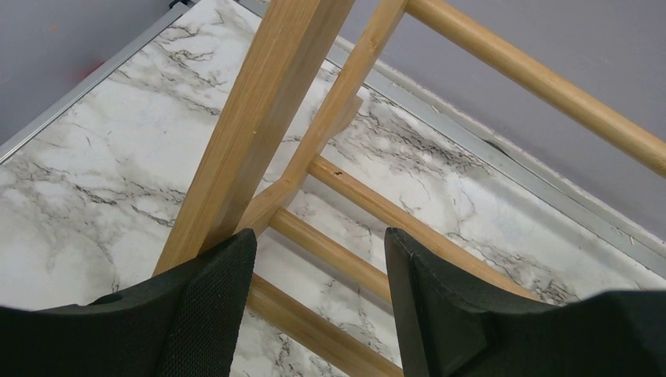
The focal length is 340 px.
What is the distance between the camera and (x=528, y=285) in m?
0.28

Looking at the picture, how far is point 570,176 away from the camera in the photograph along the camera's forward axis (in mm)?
329

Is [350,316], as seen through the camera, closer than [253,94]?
No

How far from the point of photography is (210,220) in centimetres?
10.7

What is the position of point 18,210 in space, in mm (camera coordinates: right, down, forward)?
(-213, 12, 225)

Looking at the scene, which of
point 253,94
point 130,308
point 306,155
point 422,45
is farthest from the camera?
point 422,45

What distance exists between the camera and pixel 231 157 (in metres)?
0.10

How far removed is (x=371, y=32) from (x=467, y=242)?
18.5 centimetres

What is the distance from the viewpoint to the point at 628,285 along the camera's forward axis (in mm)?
303

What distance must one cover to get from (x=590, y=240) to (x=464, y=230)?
13.0 centimetres

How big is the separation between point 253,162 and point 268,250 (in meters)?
0.15

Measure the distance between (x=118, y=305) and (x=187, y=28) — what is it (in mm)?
303

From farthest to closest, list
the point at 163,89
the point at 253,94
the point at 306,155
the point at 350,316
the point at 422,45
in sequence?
the point at 422,45 > the point at 163,89 > the point at 350,316 > the point at 306,155 > the point at 253,94

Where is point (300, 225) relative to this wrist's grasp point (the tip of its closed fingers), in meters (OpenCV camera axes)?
(-0.018, 0.004, 0.087)

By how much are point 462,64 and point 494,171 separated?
0.335 ft

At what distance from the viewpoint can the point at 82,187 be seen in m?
0.24

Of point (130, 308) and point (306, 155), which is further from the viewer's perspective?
point (306, 155)

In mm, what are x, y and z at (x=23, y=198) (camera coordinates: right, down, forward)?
(-213, 4, 229)

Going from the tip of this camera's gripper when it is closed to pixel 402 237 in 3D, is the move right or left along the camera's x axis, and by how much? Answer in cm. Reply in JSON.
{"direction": "right", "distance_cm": 3.2}

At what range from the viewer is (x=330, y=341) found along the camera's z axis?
15.0 cm

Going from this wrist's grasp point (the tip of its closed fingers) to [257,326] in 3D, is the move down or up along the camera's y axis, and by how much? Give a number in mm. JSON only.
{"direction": "down", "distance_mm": 73}

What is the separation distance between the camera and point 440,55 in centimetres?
30.2

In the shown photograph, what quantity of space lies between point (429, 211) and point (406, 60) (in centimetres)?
14.6

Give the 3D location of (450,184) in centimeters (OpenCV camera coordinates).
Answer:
(10.1, -0.7, 30.1)

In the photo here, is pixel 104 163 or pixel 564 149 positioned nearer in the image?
pixel 104 163

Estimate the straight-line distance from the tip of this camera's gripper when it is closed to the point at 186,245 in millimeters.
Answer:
58

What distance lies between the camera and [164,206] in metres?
0.24
